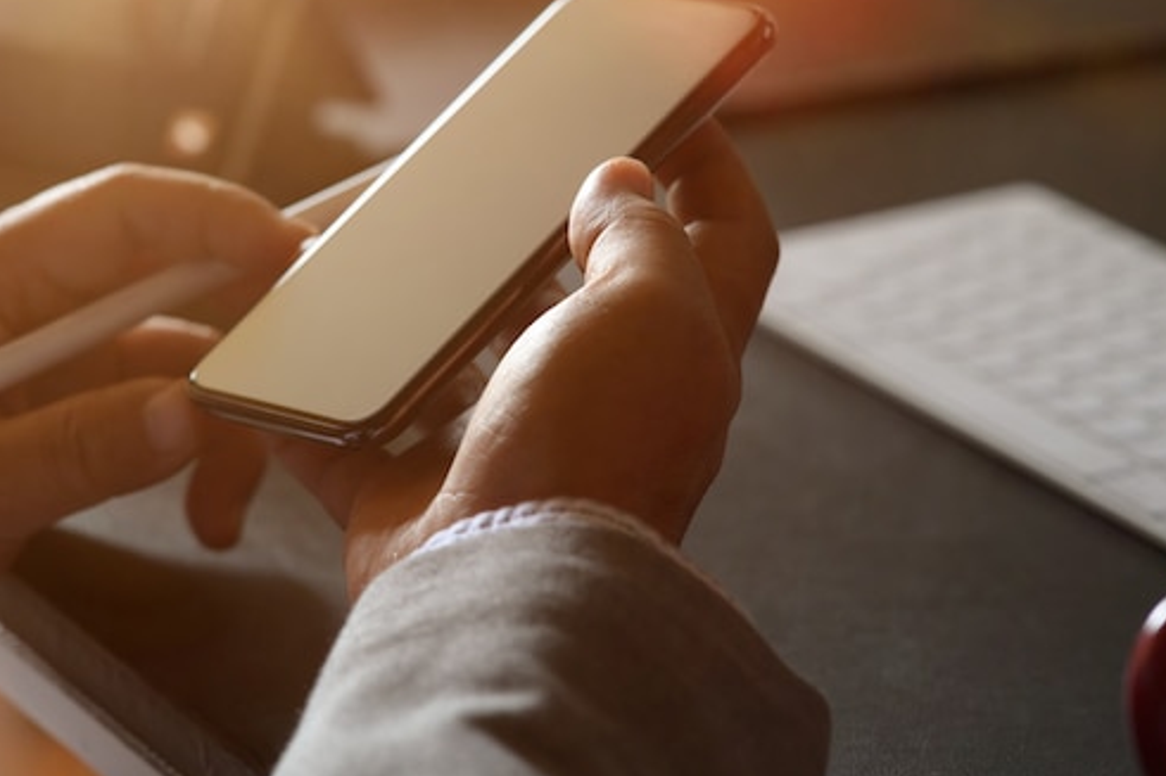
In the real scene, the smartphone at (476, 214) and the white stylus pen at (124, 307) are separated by 8.1 centimeters, point to point.
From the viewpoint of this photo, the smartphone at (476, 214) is 66.6 centimeters away.
